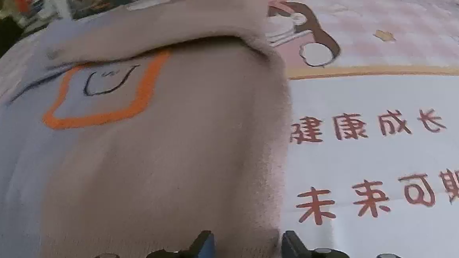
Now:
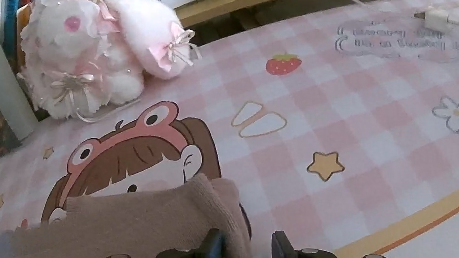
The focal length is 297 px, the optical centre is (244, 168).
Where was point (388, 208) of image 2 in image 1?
[420, 60]
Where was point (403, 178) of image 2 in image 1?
[430, 53]
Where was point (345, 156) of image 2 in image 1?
[397, 36]
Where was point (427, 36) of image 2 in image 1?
[458, 8]
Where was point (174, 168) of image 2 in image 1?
[286, 19]
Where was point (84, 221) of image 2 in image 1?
[225, 22]
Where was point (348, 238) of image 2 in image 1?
[397, 64]
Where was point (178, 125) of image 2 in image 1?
[287, 4]
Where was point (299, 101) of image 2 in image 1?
[370, 10]
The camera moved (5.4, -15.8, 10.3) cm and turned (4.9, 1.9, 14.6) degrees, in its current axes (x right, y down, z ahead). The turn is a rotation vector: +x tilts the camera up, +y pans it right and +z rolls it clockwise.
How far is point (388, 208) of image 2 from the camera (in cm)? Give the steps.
Match in image 1: (420, 60)
Lens distortion: too large to triangulate
Depth ≈ 16.9 cm
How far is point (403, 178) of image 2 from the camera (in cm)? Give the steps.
Match in image 1: (430, 53)
Lens distortion: too large to triangulate
Depth ≈ 17.8 cm
